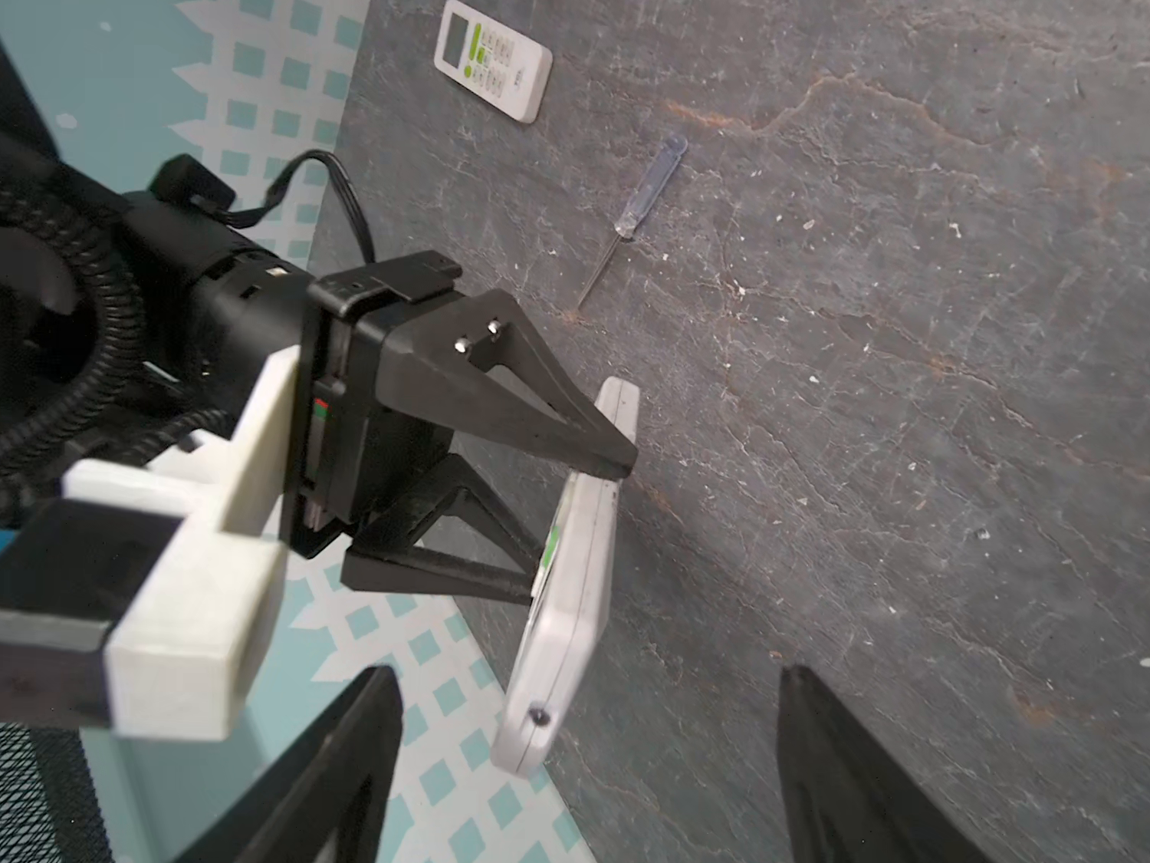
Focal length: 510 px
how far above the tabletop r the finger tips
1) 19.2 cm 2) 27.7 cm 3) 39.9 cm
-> 2) 27.7 cm
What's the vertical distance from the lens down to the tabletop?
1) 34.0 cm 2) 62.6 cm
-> 1) 34.0 cm
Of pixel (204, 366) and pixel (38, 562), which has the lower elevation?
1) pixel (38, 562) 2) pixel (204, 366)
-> 2) pixel (204, 366)
